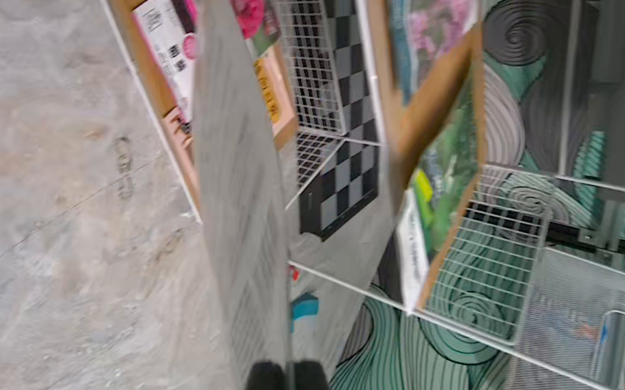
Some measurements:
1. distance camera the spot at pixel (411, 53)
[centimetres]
Roughly 25.3 centimetres
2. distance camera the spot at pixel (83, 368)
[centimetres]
Roughly 42.5 centimetres
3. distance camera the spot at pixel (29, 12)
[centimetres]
Roughly 30.5 centimetres
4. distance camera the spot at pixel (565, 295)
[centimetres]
Roughly 82.4 centimetres
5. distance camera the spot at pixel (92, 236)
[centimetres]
Roughly 39.7 centimetres
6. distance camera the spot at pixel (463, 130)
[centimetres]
Roughly 36.7 centimetres
